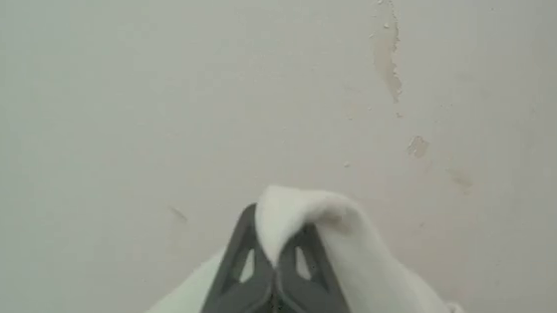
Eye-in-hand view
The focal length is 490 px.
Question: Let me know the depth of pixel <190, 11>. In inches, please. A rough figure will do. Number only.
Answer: 10

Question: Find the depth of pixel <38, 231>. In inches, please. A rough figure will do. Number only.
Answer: 10

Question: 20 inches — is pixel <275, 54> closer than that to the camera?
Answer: Yes.

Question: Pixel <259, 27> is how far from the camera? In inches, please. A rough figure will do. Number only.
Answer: 10

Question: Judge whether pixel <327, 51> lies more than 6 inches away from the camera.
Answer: Yes.

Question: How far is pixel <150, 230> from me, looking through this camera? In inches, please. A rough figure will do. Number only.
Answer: 11

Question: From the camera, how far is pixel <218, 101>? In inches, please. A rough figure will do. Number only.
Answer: 10

